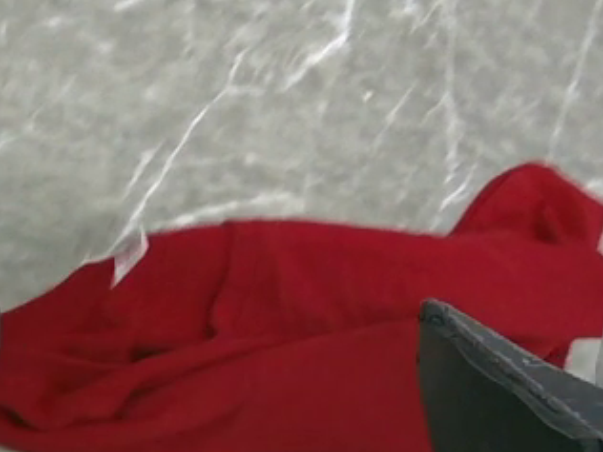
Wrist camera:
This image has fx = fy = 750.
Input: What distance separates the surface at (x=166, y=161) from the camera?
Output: 42.6 cm
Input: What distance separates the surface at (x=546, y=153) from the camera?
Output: 67.1 cm
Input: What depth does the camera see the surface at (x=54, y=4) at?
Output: 39.6 cm
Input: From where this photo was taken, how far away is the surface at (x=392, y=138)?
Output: 54.9 cm
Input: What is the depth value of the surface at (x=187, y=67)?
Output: 44.6 cm
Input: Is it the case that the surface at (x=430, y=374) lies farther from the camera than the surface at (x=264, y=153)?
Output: nope
